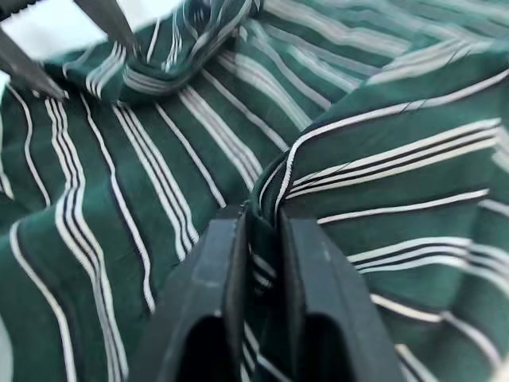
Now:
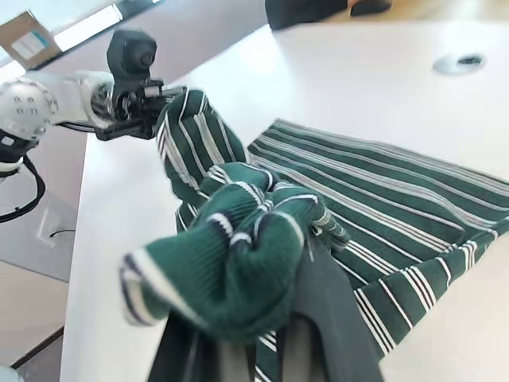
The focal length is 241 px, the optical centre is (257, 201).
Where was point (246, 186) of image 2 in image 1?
moved
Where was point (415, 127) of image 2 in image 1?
out of view
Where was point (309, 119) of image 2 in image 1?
out of view
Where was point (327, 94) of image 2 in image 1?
out of view
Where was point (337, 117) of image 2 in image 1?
out of view
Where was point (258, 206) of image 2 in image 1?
moved
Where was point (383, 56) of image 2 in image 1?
out of view
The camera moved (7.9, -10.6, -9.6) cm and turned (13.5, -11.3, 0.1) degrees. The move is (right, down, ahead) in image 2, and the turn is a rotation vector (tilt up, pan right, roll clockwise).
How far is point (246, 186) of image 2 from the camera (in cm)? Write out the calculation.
In image 1: it moved, so can't triangulate
Depth ≈ 8.0 cm
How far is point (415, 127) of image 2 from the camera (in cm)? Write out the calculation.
In image 1: out of view, so can't triangulate
Depth ≈ 27.3 cm
